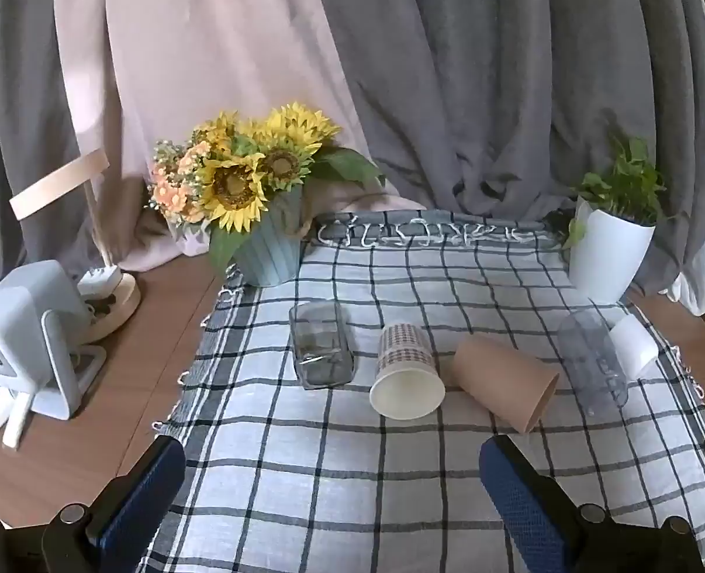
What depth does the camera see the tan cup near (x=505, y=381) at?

About 31.6 cm.

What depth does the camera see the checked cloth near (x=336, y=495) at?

About 28.8 cm.

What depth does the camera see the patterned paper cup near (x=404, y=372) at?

About 32.9 cm.

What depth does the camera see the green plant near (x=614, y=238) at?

About 42.4 cm.

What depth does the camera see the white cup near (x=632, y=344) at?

About 34.6 cm.

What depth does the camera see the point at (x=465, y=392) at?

About 37.8 cm.

